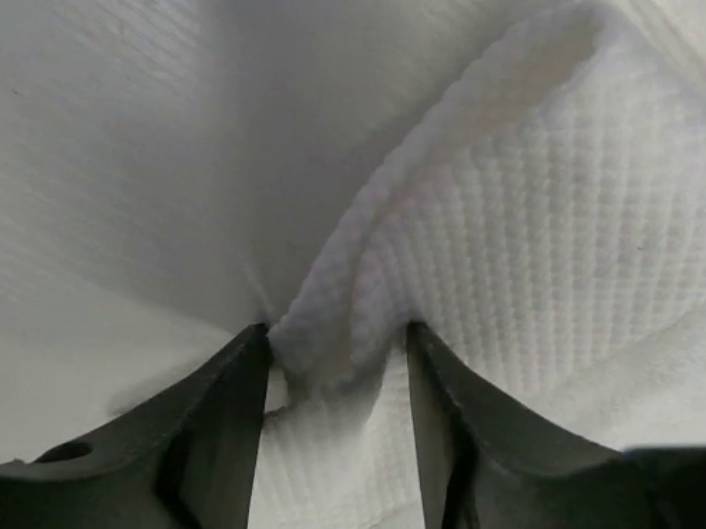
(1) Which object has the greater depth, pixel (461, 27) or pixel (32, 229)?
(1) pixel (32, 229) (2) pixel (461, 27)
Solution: (1)
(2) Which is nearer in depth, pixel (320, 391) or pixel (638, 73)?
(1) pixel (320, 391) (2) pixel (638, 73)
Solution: (2)
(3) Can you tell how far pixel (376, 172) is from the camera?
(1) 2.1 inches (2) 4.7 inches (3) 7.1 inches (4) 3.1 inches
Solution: (2)
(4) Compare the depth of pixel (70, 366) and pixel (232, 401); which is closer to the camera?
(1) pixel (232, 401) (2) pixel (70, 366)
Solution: (1)
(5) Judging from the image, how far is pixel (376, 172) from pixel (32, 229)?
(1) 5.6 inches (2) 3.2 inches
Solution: (2)
